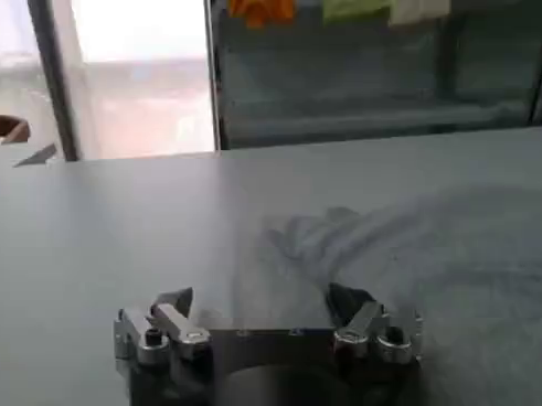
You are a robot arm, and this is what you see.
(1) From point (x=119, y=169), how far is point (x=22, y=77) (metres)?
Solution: Approx. 1.39 m
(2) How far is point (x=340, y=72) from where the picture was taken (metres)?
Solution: Approx. 1.48 m
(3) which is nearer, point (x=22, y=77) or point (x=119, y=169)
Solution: Point (x=119, y=169)
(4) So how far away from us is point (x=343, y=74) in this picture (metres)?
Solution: Approx. 1.48 m
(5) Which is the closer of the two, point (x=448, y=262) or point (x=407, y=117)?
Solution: Point (x=448, y=262)
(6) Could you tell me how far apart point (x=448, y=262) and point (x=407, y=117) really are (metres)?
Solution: Approx. 1.00 m
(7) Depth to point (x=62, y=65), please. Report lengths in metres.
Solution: Approx. 1.50 m
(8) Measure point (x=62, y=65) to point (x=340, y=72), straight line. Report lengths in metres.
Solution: Approx. 1.18 m
